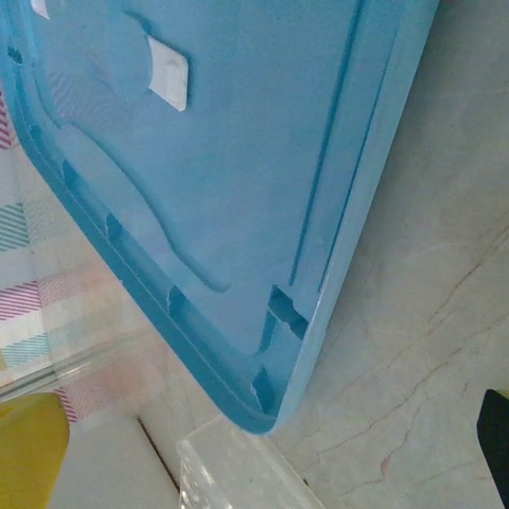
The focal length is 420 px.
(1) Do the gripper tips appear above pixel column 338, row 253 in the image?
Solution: No
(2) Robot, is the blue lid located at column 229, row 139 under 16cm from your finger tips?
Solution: Yes
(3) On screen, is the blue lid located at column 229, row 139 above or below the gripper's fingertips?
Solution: Above
